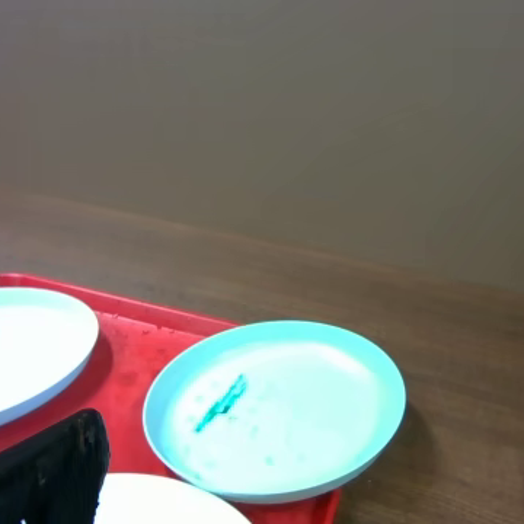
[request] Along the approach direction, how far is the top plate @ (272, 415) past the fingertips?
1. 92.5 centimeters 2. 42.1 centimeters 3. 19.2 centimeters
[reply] 3
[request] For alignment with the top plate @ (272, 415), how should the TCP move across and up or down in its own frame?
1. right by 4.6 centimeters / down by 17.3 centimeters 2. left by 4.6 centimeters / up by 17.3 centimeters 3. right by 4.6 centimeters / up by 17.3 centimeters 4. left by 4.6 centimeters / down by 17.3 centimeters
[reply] 4
